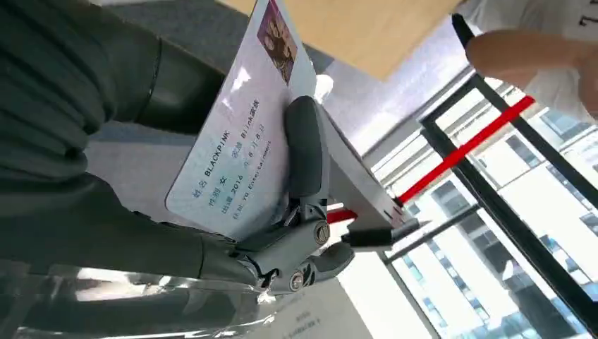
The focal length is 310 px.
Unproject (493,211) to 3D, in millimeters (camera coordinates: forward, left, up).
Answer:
(3027, -1938, -396)

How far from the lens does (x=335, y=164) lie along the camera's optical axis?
129.8 cm

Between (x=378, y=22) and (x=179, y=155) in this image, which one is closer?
(x=378, y=22)

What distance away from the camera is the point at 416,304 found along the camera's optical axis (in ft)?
11.96

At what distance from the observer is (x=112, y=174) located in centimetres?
159.4

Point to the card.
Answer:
(240,145)

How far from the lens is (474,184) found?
3142 mm

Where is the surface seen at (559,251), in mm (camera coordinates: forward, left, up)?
(2788, -2403, -731)

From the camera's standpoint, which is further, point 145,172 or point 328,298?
point 328,298

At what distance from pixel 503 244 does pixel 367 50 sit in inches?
137.05

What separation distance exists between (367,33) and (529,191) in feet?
10.76

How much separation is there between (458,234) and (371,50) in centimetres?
346.7

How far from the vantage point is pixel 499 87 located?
3.11 metres

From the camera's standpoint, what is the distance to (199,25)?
1.15m

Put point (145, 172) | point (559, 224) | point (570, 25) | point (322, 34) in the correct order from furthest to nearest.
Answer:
point (559, 224), point (145, 172), point (570, 25), point (322, 34)

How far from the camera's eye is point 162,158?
5.568 feet

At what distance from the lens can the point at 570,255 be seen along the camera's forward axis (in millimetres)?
2751

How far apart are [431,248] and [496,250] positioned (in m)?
0.66
